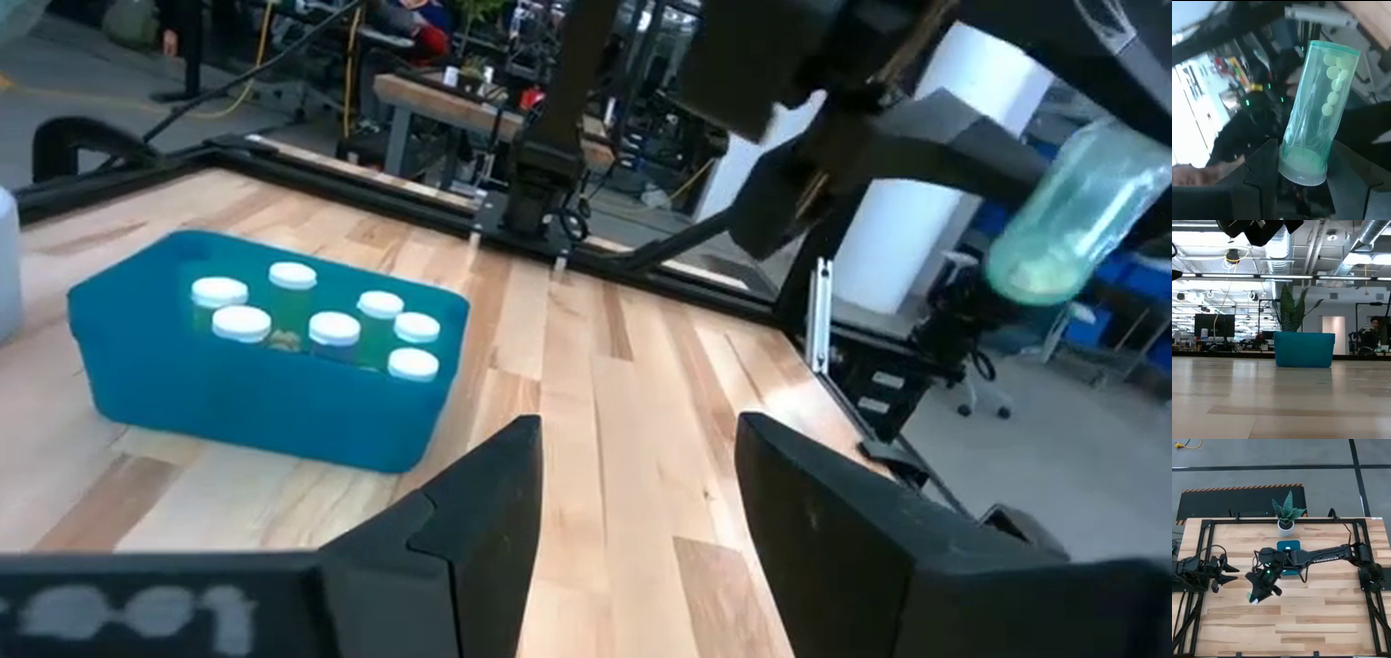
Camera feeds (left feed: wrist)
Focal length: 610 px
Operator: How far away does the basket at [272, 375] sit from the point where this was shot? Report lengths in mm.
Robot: 301
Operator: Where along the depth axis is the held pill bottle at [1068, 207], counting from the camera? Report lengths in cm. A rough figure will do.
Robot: 19
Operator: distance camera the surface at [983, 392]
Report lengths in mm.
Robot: 3431
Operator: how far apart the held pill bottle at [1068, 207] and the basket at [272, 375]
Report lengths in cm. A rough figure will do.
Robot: 34
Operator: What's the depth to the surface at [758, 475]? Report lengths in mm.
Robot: 95
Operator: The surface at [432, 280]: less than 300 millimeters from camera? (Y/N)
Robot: N.
